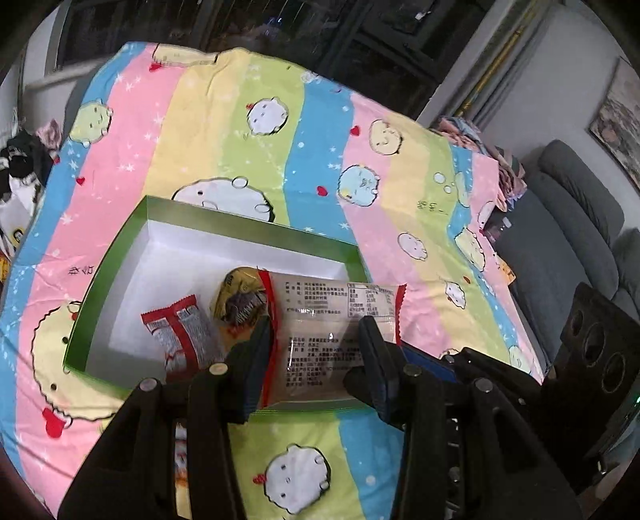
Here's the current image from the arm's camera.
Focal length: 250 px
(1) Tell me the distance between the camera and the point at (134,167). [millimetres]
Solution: 287 millimetres
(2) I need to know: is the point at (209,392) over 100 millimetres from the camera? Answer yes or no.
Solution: No
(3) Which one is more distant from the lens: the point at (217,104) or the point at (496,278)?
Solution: The point at (496,278)
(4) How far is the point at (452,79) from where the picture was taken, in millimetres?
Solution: 962 millimetres
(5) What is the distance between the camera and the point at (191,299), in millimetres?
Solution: 223 millimetres
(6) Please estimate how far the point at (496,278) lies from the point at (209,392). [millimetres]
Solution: 841 millimetres
